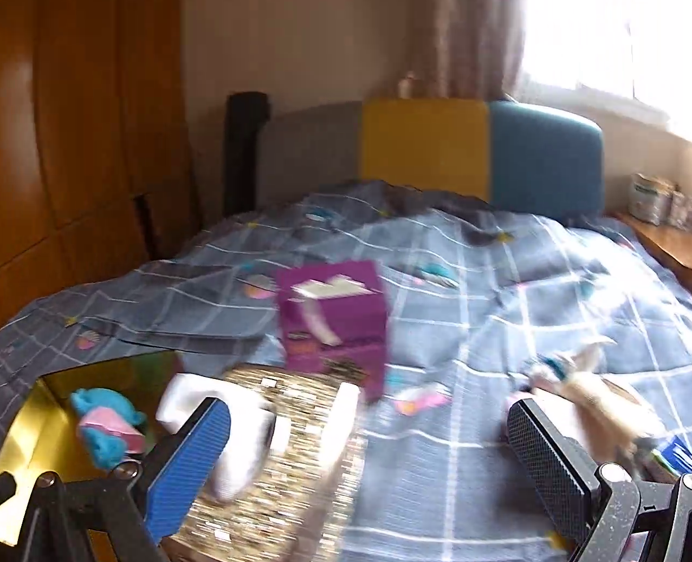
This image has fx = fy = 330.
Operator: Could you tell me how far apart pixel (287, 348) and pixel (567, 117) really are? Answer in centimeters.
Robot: Around 102.9 centimeters, point to point.
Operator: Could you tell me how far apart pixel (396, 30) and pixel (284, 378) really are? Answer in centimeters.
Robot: Around 124.9 centimeters, point to point.
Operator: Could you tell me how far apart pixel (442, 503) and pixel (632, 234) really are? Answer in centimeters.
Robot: Around 105.0 centimeters, point to point.
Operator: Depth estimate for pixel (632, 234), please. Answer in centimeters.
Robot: That's 76.7 centimeters.
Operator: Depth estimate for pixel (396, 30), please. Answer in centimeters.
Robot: About 96.0 centimeters.
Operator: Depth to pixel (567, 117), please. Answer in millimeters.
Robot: I'd say 761 millimeters.
